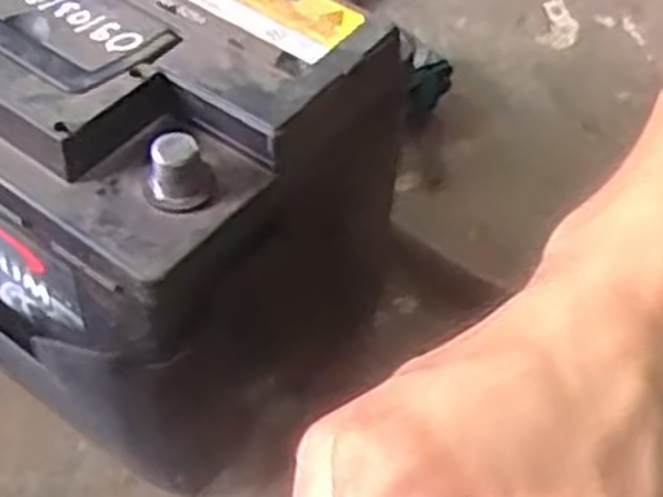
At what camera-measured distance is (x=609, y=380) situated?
0.236 metres

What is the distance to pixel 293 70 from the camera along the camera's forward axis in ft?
1.283

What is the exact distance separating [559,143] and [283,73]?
11.99 inches

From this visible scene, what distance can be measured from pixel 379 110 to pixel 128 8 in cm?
11.5

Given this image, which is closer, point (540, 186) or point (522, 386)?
point (522, 386)

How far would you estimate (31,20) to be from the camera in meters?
0.402

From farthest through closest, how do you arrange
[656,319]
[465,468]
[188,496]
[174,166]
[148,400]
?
[188,496]
[148,400]
[174,166]
[656,319]
[465,468]

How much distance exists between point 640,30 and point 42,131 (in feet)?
1.659

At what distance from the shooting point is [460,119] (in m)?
0.649

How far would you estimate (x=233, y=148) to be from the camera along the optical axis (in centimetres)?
38.5

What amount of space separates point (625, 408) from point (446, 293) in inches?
12.72

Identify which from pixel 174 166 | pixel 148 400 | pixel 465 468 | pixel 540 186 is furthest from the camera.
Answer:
pixel 540 186

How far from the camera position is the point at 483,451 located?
221 millimetres

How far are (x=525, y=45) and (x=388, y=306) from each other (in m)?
0.262

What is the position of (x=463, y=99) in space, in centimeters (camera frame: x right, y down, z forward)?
(8.7, -9.9, 66.0)

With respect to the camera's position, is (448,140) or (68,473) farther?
(448,140)

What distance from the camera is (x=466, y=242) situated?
0.606 meters

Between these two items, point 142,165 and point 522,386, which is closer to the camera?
point 522,386

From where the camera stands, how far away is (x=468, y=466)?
0.220 m

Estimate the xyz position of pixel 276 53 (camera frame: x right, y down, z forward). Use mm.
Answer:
(-22, -79, 396)

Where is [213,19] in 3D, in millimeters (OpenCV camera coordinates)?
(-49, -96, 408)

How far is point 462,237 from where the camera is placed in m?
0.607

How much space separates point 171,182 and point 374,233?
0.551 ft
